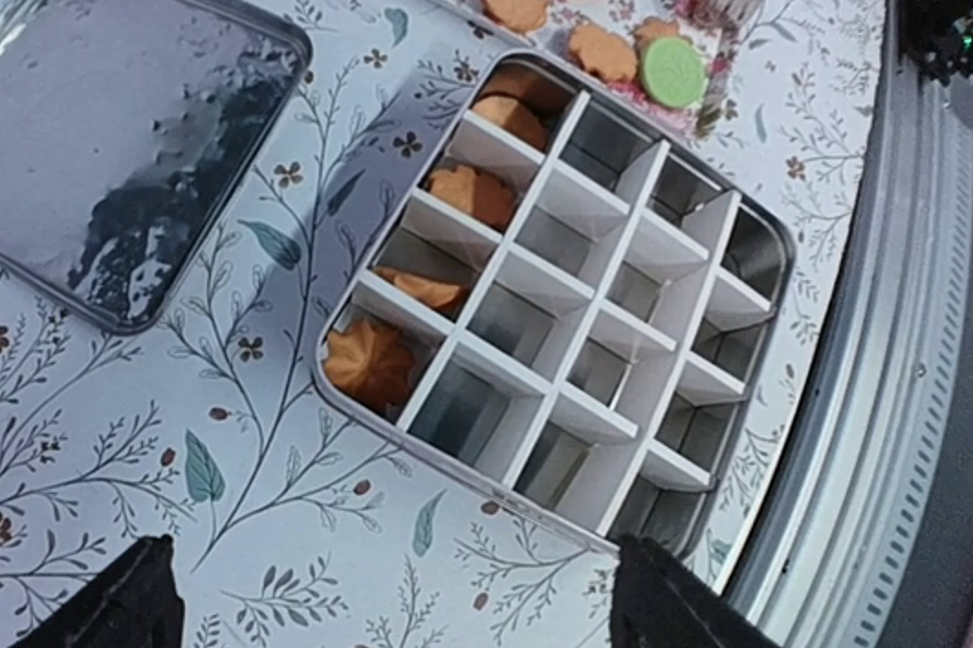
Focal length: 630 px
How far in front of the tool tip does the tin at (556,290) sit along the gripper's axis, ignoring sideways offset?
Options: 35.9 cm | 16.9 cm
Answer: 16.9 cm
what sideways move puts the gripper in line with the tin at (556,290)?
Options: right: 6.9 cm | left: 6.9 cm
Answer: right: 6.9 cm
